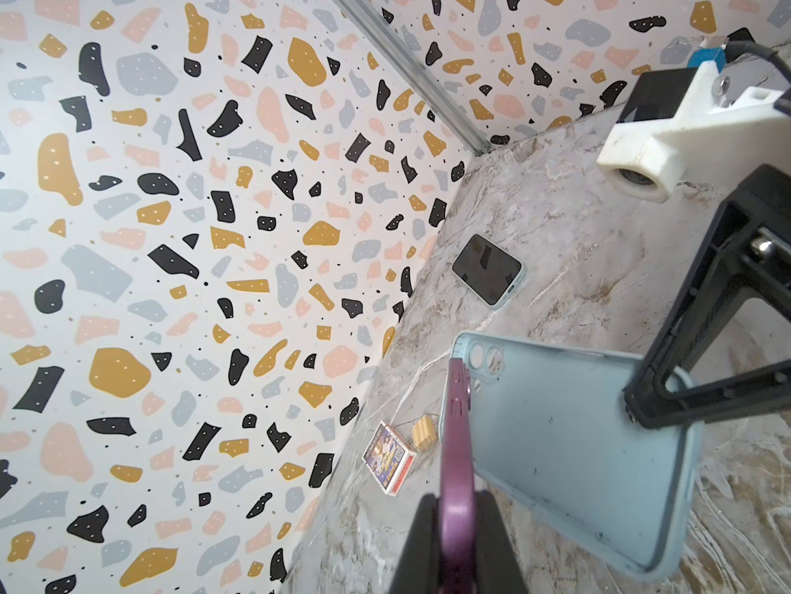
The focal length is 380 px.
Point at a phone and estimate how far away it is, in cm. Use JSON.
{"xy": [490, 273], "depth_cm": 55.0}
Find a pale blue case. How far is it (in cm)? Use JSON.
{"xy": [602, 475], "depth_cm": 15.9}
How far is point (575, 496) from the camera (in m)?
0.166
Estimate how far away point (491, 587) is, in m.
0.064
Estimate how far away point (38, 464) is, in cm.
44.8
